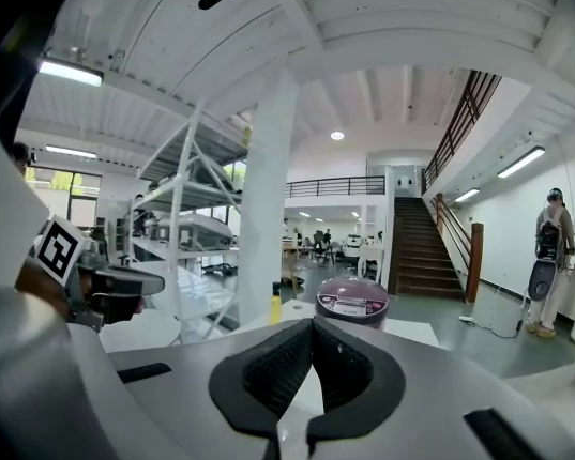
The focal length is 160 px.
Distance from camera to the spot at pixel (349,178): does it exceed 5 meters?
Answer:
yep
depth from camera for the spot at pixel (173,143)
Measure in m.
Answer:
around 1.13 meters
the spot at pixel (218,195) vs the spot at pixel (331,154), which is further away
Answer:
the spot at pixel (331,154)
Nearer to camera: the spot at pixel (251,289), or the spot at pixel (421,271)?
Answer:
the spot at pixel (251,289)
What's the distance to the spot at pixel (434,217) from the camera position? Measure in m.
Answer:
around 3.72 meters
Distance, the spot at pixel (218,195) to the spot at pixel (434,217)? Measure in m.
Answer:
around 5.53 meters
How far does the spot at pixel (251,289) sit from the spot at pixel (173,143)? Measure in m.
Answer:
around 1.29 meters
